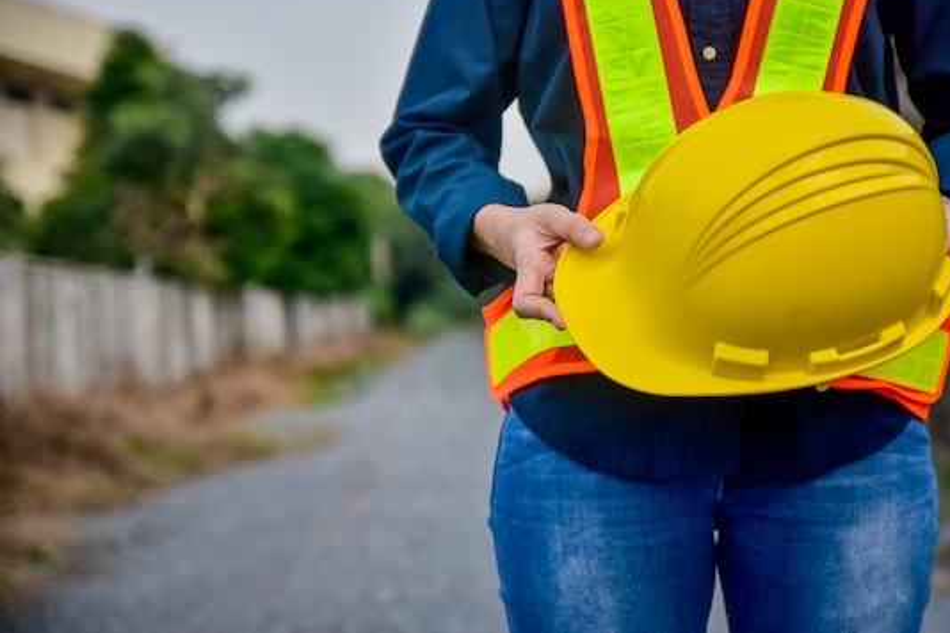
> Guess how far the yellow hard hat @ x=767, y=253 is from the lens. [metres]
1.21
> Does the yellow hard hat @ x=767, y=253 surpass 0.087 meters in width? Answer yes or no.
yes
